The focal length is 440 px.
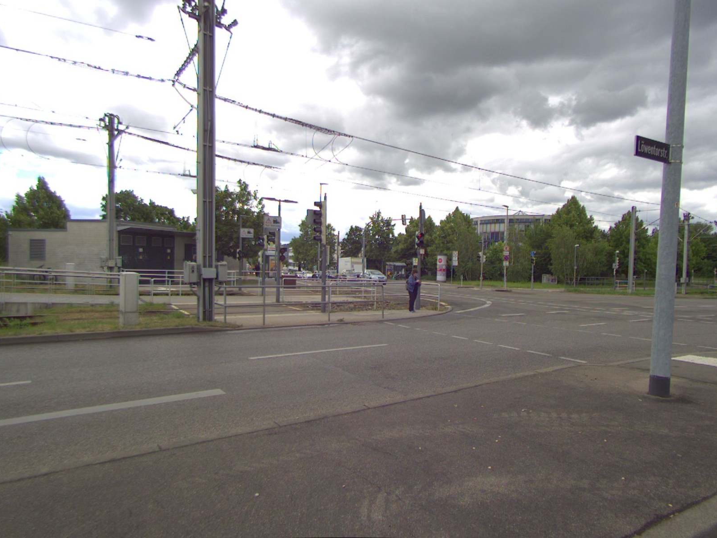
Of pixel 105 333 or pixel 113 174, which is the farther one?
pixel 113 174

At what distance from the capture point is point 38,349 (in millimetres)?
7362

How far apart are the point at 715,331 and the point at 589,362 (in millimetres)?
7635

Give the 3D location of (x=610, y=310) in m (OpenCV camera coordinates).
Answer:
(9.75, 1.57, 17.37)

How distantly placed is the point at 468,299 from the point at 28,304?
710 inches

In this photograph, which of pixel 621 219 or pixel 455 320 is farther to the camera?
pixel 621 219

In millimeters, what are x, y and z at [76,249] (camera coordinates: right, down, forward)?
(-17503, -1168, 26865)

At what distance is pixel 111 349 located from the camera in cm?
762

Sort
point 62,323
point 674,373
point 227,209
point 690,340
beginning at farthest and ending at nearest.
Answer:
point 227,209 > point 690,340 > point 62,323 > point 674,373

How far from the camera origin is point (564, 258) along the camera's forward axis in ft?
185

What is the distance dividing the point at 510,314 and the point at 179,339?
1065 centimetres

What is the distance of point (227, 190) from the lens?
3126 cm

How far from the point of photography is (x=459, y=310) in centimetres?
1603

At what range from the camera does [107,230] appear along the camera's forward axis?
21733mm

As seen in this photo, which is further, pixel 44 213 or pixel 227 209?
pixel 44 213

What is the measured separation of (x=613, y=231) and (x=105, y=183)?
70101 millimetres

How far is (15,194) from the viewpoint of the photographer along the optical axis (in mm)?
39261

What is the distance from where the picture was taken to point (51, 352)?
705cm

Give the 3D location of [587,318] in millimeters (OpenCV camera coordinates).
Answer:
(7268, 1528, 14231)

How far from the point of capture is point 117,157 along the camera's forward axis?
64.0ft

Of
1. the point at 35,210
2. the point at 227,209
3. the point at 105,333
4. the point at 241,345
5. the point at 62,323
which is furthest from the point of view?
the point at 35,210

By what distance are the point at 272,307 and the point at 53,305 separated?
6.78 meters

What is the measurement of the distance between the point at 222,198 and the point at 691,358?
28.3 m
